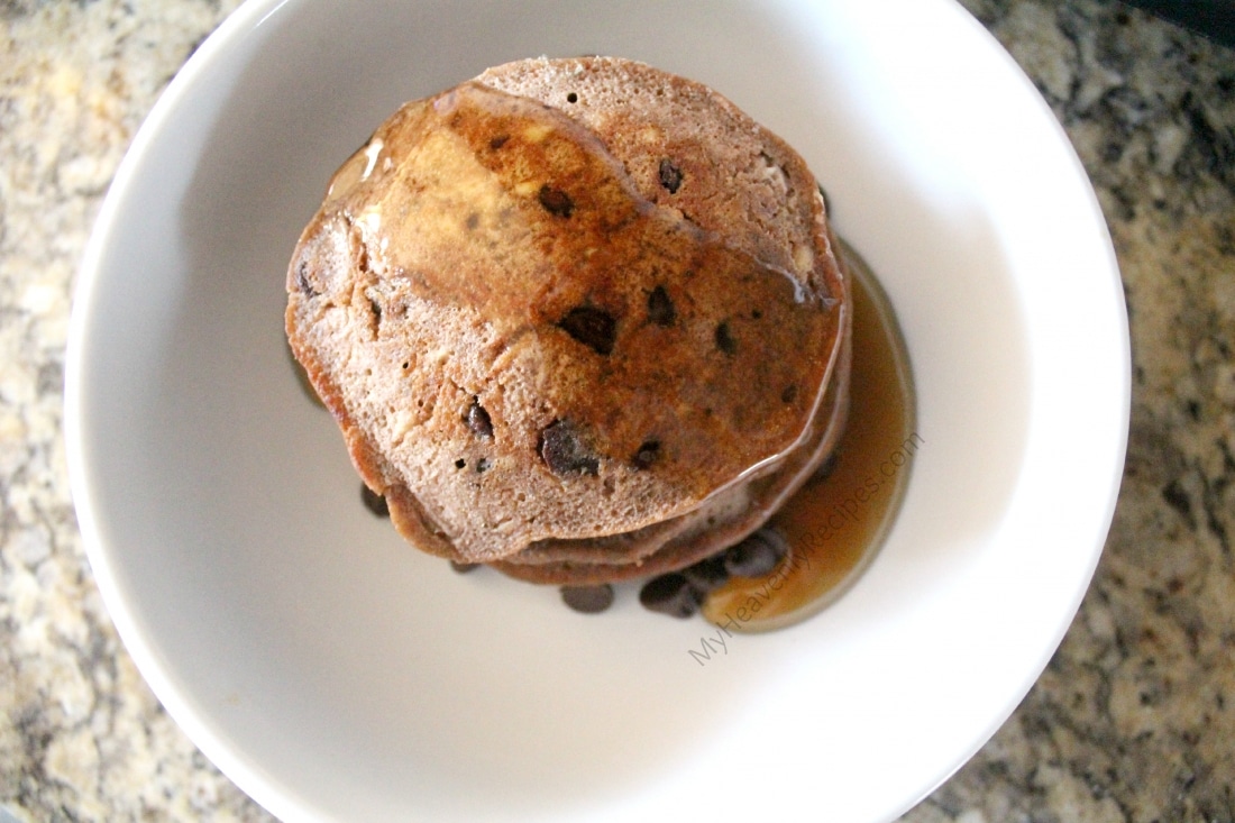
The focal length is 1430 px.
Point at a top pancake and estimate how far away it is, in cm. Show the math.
Pixel: (564, 305)
Opposite edges: (301, 359), (830, 246)
Size in pixels = sqrt((830 - 301)^2 + (359 - 246)^2) = 541 px
Real size ≈ 10.0 cm
Depth = focal length * real size / size in pixels = 1430 * 10.0 / 541 = 26.4 cm
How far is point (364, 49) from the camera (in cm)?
29.5
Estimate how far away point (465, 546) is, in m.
0.277
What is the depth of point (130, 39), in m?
0.326
